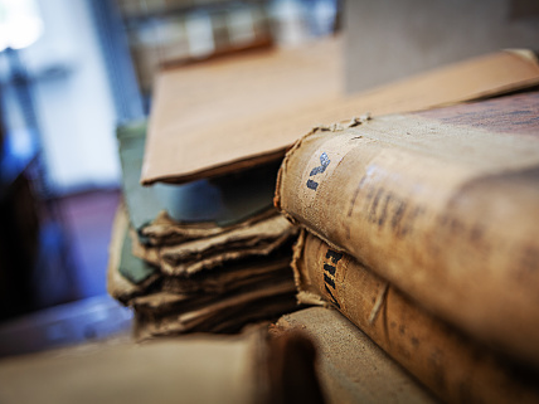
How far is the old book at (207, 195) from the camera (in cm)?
27.2
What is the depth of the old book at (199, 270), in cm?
26.3
